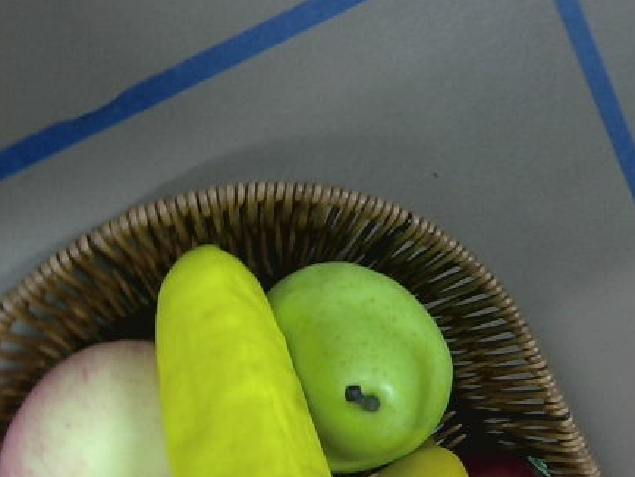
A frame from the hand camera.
<question>Roughly how far is the spot at pixel (437, 436) from the spot at pixel (273, 138) in the actual scene, in cm? Leave out the unit.</question>
<answer>14.2</answer>
<question>How far into the scene is the spot at pixel (273, 138), counting from the camera, in cm? Leave out the unit.</question>
<answer>26.3</answer>
<question>is the spot at pixel (338, 319) further away than 10 centimetres from cam</question>
<answer>Yes.</answer>
<question>Please tell me the depth of the spot at pixel (585, 188) as seen from the camera. [cm] Leave out the unit.</question>
<answer>29.1</answer>
<question>Distance of the spot at pixel (2, 402) from the lens, in cm? Leave out the unit.</question>
<answer>23.1</answer>
<question>dist the spot at pixel (585, 188) to the spot at pixel (2, 402), in cm? Leave out the unit.</question>
<answer>24.3</answer>
<question>What's the camera's distance to the spot at pixel (437, 436), in cm? Leave out the unit.</question>
<answer>28.9</answer>
<question>Depth of the spot at pixel (572, 395) from the viewer, in cm? Leave out the unit.</question>
<answer>30.9</answer>
